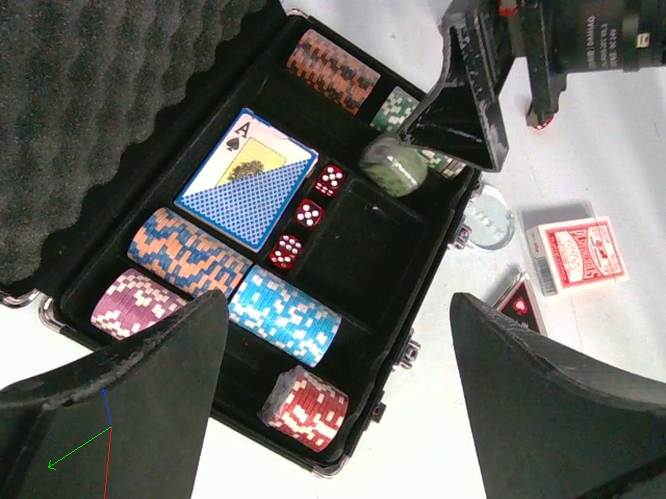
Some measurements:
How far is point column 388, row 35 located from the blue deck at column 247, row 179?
Around 22.4 centimetres.

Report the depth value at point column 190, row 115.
About 30.6 centimetres.

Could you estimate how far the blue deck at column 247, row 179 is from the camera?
Somewhere near 31.7 centimetres.

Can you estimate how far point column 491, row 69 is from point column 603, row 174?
About 33.1 centimetres, straight-line.

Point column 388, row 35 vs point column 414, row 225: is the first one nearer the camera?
nope

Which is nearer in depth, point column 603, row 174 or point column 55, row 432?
The closer one is point column 55, row 432.

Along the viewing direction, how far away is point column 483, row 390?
That's 11.4 centimetres.

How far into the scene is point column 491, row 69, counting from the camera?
About 21.7 centimetres.

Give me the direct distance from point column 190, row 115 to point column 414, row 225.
Estimated: 18.3 centimetres.

